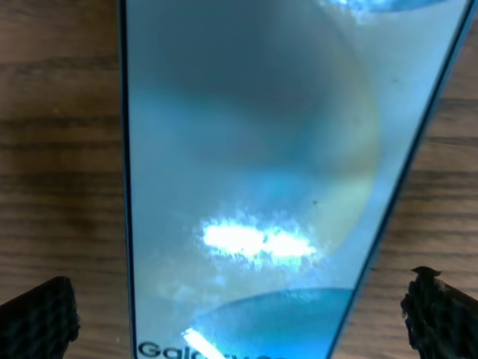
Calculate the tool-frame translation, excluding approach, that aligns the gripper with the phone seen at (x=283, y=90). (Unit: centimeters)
right by 1.4; up by 5.7
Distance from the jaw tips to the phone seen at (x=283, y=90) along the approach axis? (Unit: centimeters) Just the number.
1.2
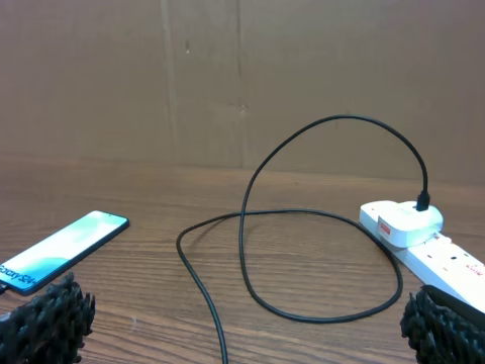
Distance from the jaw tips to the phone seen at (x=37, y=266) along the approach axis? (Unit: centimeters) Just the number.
23.5
